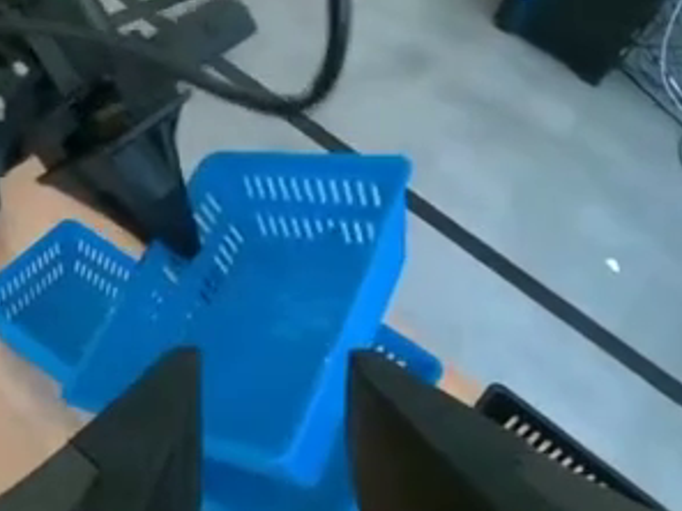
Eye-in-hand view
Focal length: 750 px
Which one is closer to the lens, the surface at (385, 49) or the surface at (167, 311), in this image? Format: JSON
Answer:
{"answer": "surface at (167, 311)"}
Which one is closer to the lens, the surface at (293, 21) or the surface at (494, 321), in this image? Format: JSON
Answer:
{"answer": "surface at (494, 321)"}
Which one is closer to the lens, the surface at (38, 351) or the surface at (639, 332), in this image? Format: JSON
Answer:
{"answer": "surface at (38, 351)"}
